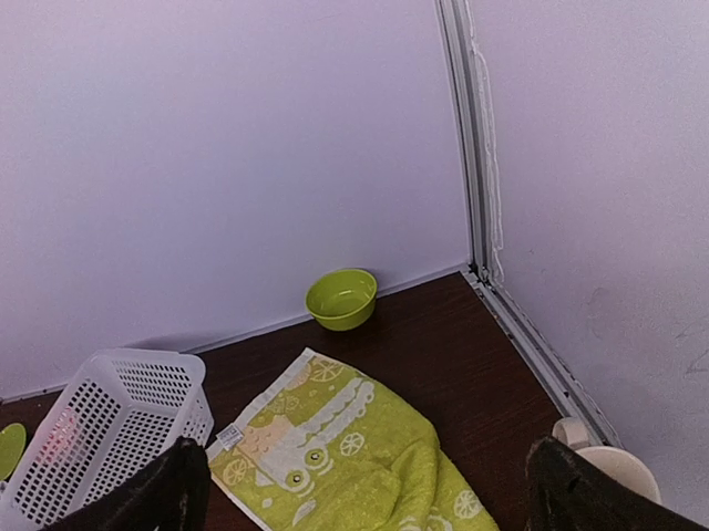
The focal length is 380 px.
Question: Give an estimate of the distance between the surface at (366, 312) and the surface at (649, 137). A rough figure will do.
Answer: ~43 centimeters

Question: Estimate the distance that separates the surface at (261, 167) and the surface at (75, 264). A rough figure will do.
Answer: ~37 centimeters

Question: What is the direct line distance between the surface at (261, 283) and the surface at (561, 331)? A rough figure will do.
Answer: ~46 centimeters

Question: For this photo, is the surface at (649, 137) or the surface at (561, 331) closer to the camera?
Answer: The surface at (649, 137)

Question: depth from camera for the surface at (261, 283)
A rough figure will do.
Answer: ~60 centimeters

Question: Given the surface at (485, 456) and the surface at (75, 264), return the one farther from the camera.
Answer: The surface at (75, 264)

Question: Depth estimate for the surface at (261, 167), please. A rough figure will do.
Answer: ~50 centimeters

Question: distance from camera to the surface at (366, 312)? A rough figure will do.
Answer: ~55 centimeters

